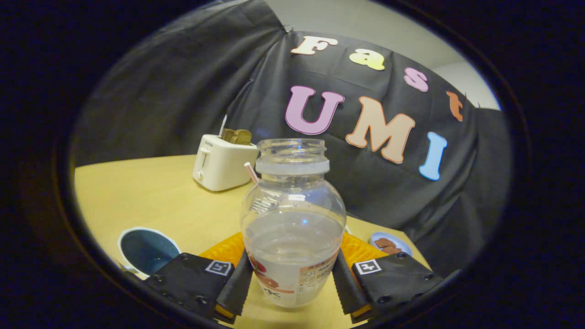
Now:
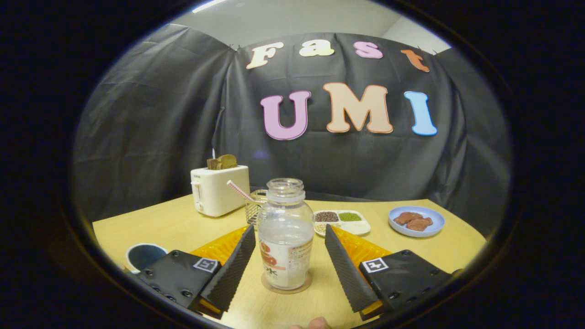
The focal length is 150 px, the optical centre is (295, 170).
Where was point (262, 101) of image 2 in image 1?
[293, 88]
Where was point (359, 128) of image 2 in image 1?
[374, 149]
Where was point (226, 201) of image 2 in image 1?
[229, 178]
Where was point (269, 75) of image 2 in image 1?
[311, 66]
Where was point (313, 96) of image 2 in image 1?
[345, 102]
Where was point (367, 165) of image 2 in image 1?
[365, 184]
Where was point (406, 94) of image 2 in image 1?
[429, 134]
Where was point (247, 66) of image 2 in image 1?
[293, 50]
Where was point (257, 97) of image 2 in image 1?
[290, 82]
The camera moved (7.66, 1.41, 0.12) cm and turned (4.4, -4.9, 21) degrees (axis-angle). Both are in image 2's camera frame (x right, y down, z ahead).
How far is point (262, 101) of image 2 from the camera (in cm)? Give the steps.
Same point in image 1: (293, 88)
Lens distortion: too large to triangulate
Depth by eye ~ 79.7 cm
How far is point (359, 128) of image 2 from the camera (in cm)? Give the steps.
Same point in image 1: (374, 149)
Lens distortion: too large to triangulate
Depth by eye ~ 64.2 cm
